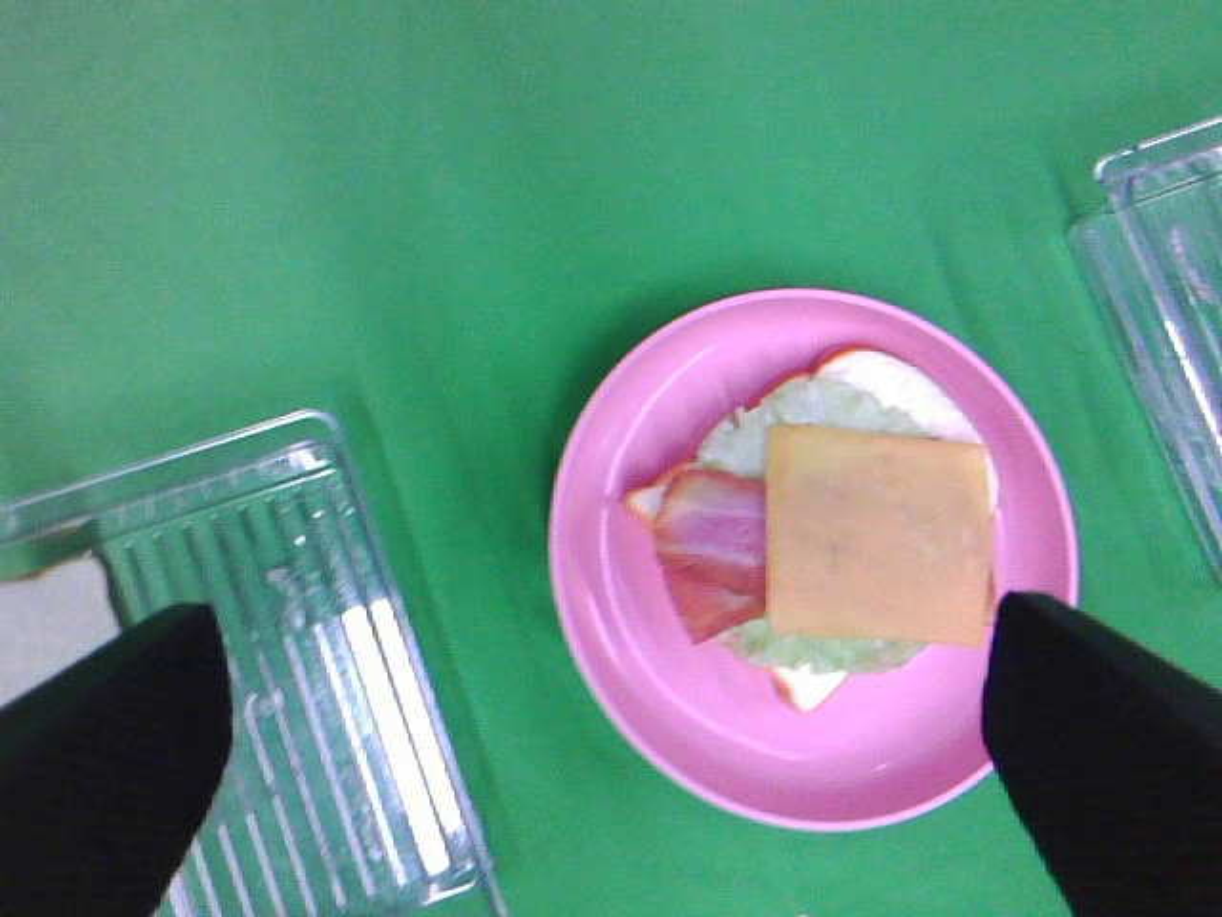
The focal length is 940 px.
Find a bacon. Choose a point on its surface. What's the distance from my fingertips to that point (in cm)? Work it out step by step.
Where the fingertips would meet: at (606, 664), depth ≈ 12.1 cm
Bacon: at (711, 543), depth ≈ 35.7 cm
Forward = object depth − fingertip depth = 35.7 − 12.1 = 23.6 cm
Right of the fingertips ≈ 3.9 cm
Down from the fingertips ≈ 1.6 cm
Total distance = √(forward² + right² + down²) = √(23.6² + 3.9² + 1.6²) = 24.0 cm
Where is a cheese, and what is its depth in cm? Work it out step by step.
Pixel: (881, 516)
Opposite edges: (769, 528), (992, 540)
Apparent size = √((992 − 769)² + (540 − 528)²) = 223 px
Physical size ≈ 8.6 cm
Depth = focal length × physical size / apparent size = 940 × 8.6 / 223 = 36.3 cm
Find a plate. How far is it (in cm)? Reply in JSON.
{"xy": [892, 746], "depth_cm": 38.0}
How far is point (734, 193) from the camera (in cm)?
40.7
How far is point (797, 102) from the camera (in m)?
0.415
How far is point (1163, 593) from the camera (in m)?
0.409
